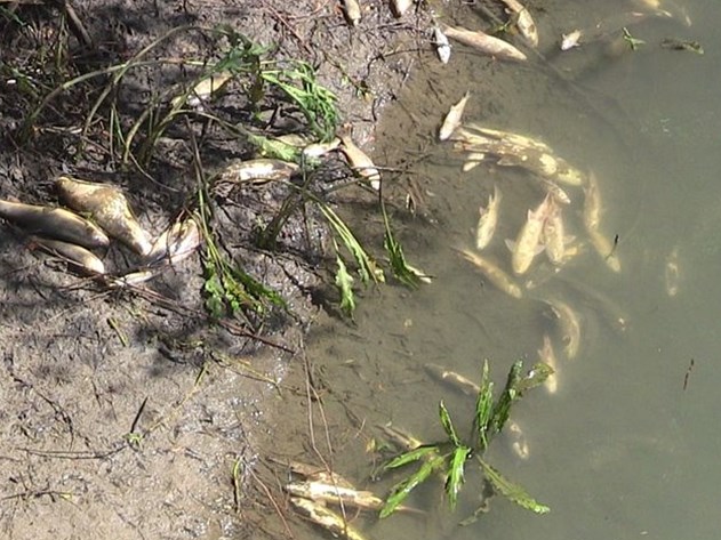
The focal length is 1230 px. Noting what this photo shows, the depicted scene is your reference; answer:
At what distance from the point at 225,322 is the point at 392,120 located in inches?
40.7

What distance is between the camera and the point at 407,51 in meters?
4.54

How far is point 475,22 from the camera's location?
4.67m

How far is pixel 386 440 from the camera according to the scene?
3.83 metres

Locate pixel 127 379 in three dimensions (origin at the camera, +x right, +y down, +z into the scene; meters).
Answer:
(-0.71, 0.34, 3.71)

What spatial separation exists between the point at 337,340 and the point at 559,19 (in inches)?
63.3

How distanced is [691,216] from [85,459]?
7.25 feet

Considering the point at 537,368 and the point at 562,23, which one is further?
the point at 562,23

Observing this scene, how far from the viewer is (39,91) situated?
381 centimetres

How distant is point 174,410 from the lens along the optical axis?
3724 millimetres

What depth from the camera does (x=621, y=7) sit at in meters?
4.73

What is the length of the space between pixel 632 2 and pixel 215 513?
2524 millimetres

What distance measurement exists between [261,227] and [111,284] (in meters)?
0.54

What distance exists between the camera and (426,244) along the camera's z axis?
164 inches

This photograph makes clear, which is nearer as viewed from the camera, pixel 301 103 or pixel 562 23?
pixel 301 103

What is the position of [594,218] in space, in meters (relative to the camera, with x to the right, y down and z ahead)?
(0.80, -0.18, 4.26)

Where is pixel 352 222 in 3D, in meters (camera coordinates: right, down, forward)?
(-0.03, -0.16, 4.18)

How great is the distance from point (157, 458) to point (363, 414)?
664 mm

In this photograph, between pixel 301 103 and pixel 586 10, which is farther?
pixel 586 10

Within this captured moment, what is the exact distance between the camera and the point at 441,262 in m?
4.14

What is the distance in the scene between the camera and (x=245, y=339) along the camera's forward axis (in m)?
3.89
